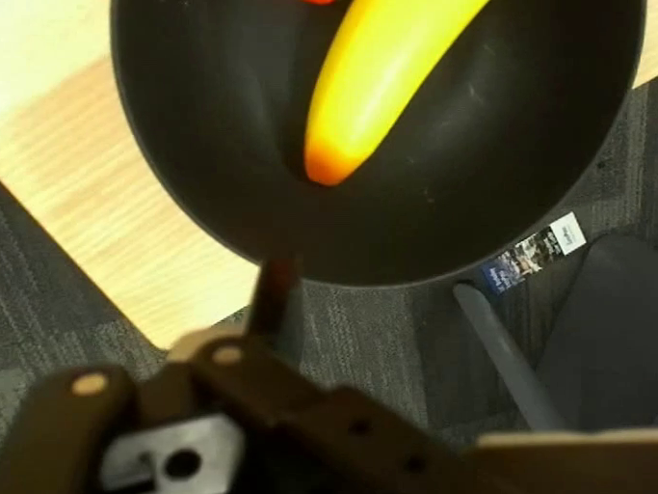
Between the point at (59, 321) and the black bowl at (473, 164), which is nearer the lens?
The black bowl at (473, 164)
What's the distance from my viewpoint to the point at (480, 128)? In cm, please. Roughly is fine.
29 centimetres
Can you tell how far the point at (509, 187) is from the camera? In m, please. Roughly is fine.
0.28 metres
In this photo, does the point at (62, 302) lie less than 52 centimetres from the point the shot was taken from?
Nope
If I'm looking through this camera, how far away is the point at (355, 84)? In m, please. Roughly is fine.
0.25 metres
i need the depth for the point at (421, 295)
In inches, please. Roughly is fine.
49 inches
